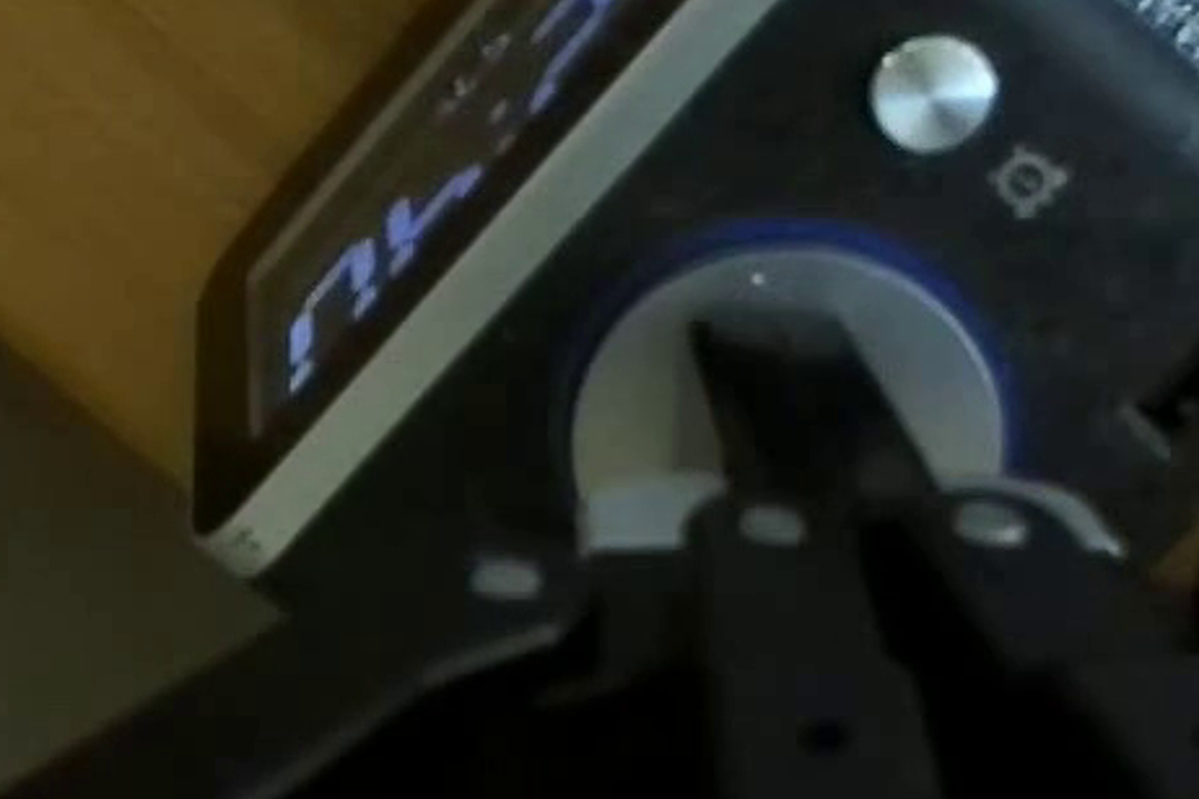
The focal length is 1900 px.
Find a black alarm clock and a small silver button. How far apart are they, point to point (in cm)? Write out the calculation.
Black alarm clock: at (1125, 201), depth ≈ 16.6 cm
Small silver button: at (932, 94), depth ≈ 16.5 cm
Offset across the image ≈ 2.0 cm
Depth offset = 16.6 - 16.5 = 0.1 cm
Total distance = √(offset across the image² + depth offset²) = √(2.0² + 0.1²) = 2.0 cm
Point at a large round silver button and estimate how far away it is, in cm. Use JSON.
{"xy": [647, 380], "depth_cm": 17.2}
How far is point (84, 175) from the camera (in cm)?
24.5
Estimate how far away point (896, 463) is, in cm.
14.0
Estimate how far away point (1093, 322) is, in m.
0.169
